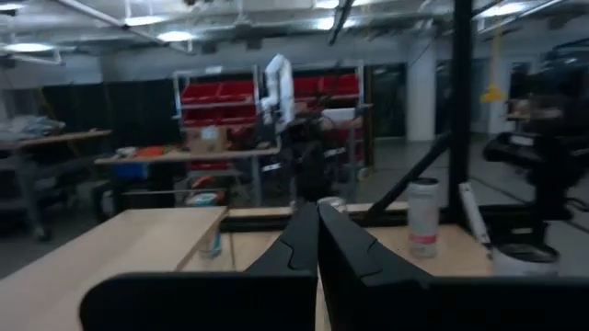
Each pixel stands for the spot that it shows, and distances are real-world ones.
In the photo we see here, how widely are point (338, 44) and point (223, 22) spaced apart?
176.3 centimetres

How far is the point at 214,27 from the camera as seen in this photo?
174.67 inches

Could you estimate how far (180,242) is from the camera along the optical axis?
1.335ft

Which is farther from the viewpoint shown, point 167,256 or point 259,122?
point 259,122

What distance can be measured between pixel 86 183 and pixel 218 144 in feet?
7.198

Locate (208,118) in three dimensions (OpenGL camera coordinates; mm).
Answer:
(-1190, 681, -4028)

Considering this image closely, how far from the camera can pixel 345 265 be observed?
2.68 inches

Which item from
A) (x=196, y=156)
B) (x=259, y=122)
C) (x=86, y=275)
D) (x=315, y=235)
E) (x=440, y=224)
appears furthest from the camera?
(x=259, y=122)

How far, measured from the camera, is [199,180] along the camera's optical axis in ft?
10.311

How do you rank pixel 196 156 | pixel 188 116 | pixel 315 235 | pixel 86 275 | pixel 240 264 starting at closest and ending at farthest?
pixel 315 235
pixel 86 275
pixel 240 264
pixel 196 156
pixel 188 116

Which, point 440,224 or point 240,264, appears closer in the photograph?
point 240,264

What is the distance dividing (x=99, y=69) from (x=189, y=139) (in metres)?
2.878

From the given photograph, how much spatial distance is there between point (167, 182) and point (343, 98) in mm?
2335

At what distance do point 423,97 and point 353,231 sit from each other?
16.617 ft

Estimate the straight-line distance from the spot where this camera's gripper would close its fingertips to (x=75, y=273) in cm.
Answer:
36.5

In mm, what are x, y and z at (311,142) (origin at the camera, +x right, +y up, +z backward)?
(31, 52, -615)

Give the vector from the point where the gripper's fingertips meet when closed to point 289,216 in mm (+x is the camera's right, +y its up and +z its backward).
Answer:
(-30, -116, -730)

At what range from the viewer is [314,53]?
15.085 ft

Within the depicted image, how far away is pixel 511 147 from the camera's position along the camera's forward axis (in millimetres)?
894

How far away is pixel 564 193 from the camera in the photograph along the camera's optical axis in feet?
2.332

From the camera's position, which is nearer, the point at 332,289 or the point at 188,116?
the point at 332,289

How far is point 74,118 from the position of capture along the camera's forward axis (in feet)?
13.371

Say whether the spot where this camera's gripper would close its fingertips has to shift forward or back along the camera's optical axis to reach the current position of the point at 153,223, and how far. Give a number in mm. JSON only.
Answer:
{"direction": "forward", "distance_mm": 372}

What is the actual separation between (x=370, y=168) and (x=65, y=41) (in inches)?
190.09

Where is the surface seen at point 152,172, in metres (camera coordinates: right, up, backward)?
(-1.504, -0.041, -3.098)

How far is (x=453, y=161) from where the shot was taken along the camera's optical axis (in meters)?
0.730

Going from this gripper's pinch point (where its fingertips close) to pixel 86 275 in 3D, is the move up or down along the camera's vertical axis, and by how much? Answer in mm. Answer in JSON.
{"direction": "down", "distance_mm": 102}
